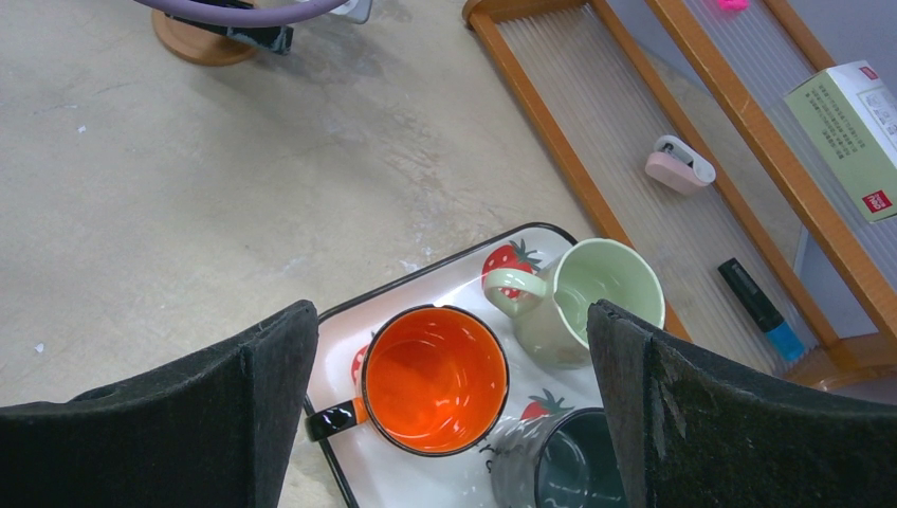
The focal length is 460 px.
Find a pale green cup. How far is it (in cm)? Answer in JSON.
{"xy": [599, 270], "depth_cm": 35.7}
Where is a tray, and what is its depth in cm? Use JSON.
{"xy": [390, 478], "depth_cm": 32.0}
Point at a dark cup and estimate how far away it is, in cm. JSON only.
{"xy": [555, 471], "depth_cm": 34.9}
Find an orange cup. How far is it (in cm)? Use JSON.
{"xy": [431, 399], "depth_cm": 34.1}
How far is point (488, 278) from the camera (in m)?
0.33
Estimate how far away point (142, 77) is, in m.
0.37
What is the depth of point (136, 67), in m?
0.37
